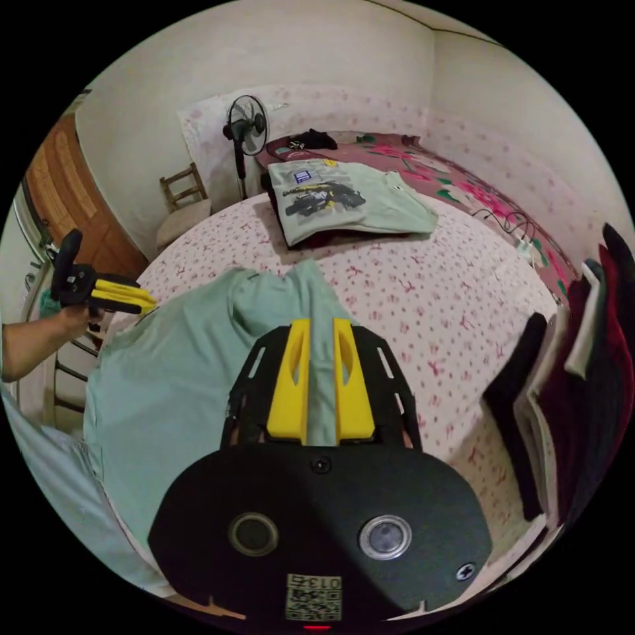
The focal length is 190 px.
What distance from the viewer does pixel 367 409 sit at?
65 millimetres

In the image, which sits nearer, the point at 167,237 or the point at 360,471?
the point at 360,471

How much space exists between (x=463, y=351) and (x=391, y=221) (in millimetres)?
319

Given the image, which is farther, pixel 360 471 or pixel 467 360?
pixel 467 360

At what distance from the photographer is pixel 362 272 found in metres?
0.36

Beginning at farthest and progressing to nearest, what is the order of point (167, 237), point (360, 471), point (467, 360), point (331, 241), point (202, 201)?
point (202, 201) > point (167, 237) > point (331, 241) > point (467, 360) > point (360, 471)

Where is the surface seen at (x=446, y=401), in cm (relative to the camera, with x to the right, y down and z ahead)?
(20.3, 12.9, 23.6)

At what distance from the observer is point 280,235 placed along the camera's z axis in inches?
16.90

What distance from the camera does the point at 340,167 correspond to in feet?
1.22

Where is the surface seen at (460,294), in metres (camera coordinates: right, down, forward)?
(0.313, -0.057, 0.334)

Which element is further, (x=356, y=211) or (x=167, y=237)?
(x=167, y=237)

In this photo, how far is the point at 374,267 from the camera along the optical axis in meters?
0.37

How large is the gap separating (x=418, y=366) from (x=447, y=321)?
0.12 meters

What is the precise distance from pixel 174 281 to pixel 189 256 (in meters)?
0.09

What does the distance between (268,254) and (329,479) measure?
421mm

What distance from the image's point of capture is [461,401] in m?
0.23

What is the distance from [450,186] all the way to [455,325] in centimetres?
130.4

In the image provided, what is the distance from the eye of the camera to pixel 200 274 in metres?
0.38

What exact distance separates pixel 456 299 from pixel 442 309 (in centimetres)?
5.4

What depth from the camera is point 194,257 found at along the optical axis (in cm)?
41.2

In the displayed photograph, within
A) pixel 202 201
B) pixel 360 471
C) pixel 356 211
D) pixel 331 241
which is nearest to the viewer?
pixel 360 471

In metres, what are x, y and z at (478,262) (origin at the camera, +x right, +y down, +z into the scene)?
(0.448, -0.163, 0.387)

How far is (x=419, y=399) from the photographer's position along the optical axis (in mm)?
242
